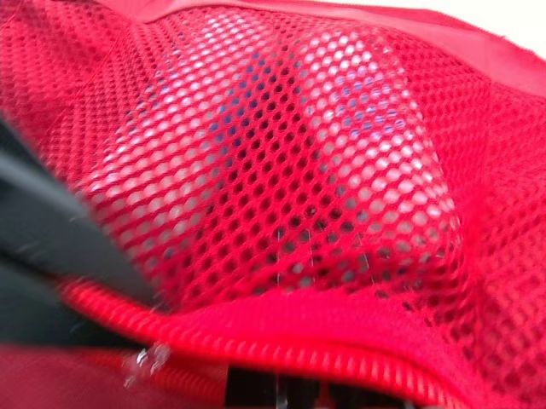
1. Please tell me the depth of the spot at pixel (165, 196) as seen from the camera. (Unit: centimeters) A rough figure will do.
About 9 cm.
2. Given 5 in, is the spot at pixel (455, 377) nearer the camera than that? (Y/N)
Y
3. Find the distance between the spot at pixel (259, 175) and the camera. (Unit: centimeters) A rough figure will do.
Approximately 9 cm.
